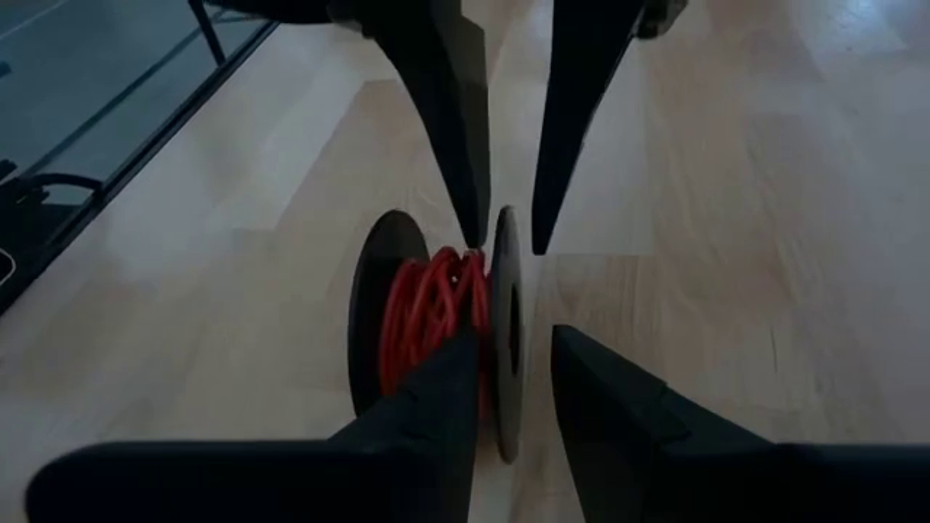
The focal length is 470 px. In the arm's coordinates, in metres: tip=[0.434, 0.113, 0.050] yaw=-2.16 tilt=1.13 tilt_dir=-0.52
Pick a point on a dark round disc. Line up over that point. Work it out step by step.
Dark round disc: pixel (395, 244)
Where the gripper would land: (529, 433)
Offset right in the image ~ -0.031 m
Offset up in the image ~ 0.031 m
Image right, in the arm's axes = (cos(yaw), sin(yaw)) = (cos(-2.16), sin(-2.16)) = (-0.556, -0.831)
Image up, in the arm's axes = (-sin(yaw), cos(yaw)) = (0.831, -0.556)
Move = offset right * image right + offset up * image up = -0.031 * (-0.556, -0.831) + 0.031 * (0.831, -0.556) = (0.043, 0.009) m
New position = tip + move = (0.434, 0.113) + (0.043, 0.009) = (0.477, 0.122) m
Distance to move = sqrt(0.043**2 + 0.009**2) = 0.044 m
Lined up already (within 0.02 m)? 0.044 >= 0.02, so no
